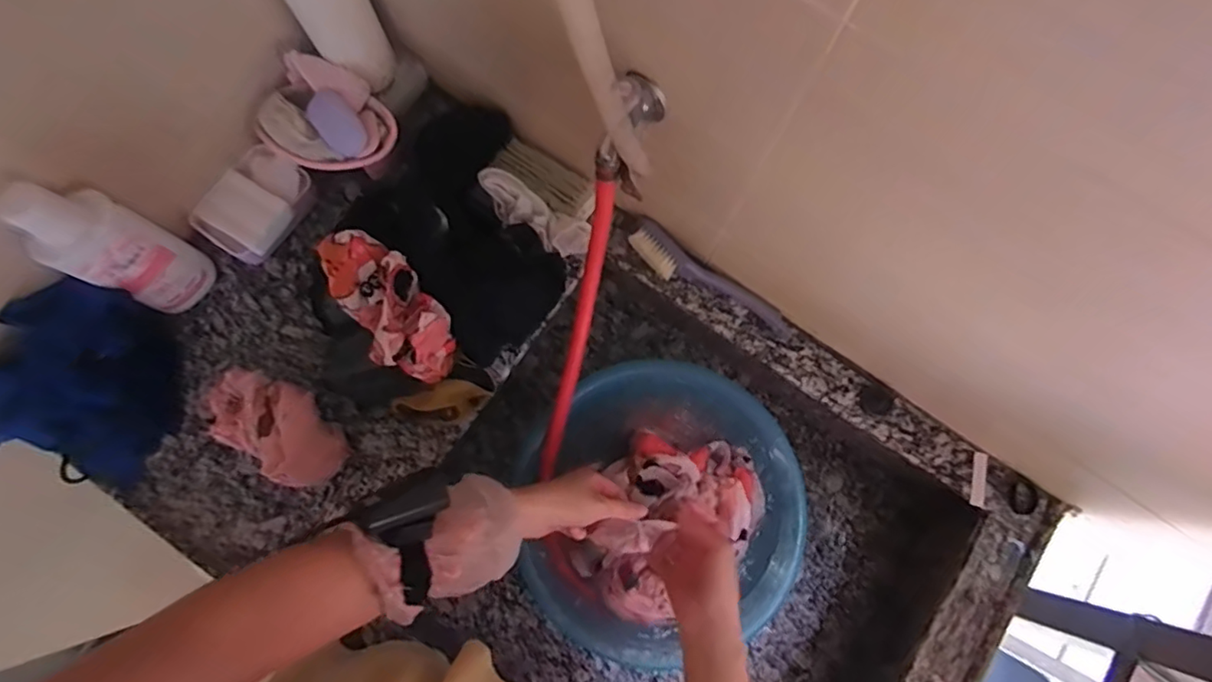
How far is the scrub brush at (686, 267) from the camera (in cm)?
70.0
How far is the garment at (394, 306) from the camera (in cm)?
59.6
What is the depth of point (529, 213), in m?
0.667
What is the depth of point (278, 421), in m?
0.588
